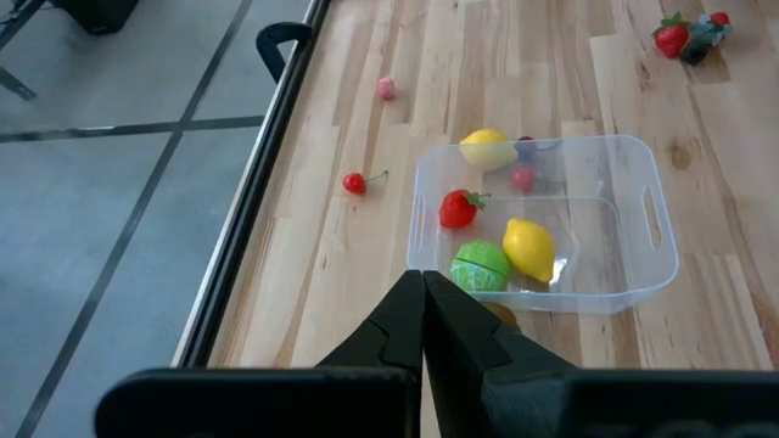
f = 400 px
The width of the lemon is 0.047 metres.
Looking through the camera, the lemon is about 0.353 metres away.
